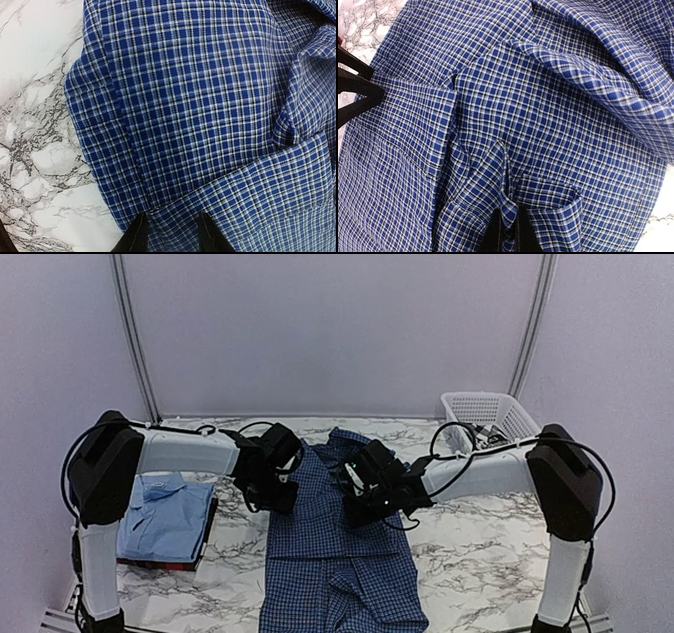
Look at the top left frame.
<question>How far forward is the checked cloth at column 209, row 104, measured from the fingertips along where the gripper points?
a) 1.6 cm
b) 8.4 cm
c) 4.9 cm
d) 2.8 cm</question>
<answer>d</answer>
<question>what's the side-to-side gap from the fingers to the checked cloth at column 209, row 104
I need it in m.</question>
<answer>Right 0.020 m.</answer>
